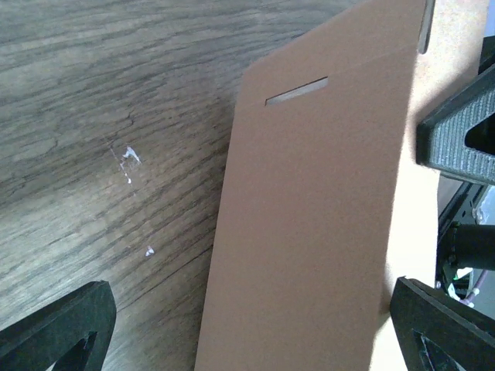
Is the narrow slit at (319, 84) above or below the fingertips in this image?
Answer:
above
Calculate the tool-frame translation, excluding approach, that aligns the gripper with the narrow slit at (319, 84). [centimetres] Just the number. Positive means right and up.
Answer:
(+2.9, +5.7)
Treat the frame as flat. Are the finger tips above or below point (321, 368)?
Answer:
above
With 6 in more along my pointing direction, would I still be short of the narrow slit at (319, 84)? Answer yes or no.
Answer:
no
